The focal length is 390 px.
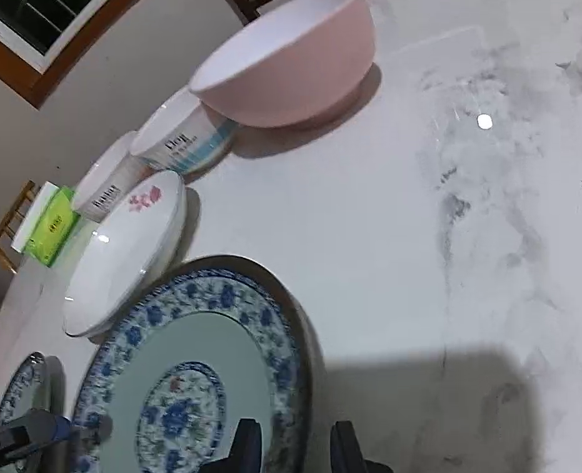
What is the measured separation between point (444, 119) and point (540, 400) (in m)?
0.177

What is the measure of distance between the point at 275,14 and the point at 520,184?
262mm

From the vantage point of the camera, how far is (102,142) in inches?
53.21

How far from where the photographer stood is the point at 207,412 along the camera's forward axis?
174 mm

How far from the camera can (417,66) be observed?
11.09 inches

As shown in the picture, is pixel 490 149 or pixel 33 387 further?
pixel 33 387

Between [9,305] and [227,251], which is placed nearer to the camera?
[227,251]

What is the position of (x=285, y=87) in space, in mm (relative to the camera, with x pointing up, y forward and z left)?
(97, 235, 4)

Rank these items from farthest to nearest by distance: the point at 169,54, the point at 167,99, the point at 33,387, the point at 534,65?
the point at 167,99 → the point at 169,54 → the point at 33,387 → the point at 534,65

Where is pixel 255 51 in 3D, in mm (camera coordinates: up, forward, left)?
(172, 324, 31)

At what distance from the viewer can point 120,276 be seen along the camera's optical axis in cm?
34.2

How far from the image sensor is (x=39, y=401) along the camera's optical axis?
0.940 ft

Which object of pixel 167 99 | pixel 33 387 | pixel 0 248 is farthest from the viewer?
pixel 0 248

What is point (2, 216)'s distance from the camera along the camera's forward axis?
1609mm

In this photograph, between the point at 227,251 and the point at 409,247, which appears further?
the point at 227,251

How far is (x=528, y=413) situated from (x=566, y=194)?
4.07 inches

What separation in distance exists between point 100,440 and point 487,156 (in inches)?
11.51

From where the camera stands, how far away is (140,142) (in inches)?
14.63

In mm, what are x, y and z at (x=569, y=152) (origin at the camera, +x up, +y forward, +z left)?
(53, 158, -140)

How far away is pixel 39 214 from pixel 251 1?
759mm

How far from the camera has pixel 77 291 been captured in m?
0.338

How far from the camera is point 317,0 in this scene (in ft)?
0.963

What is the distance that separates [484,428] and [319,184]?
0.176 m
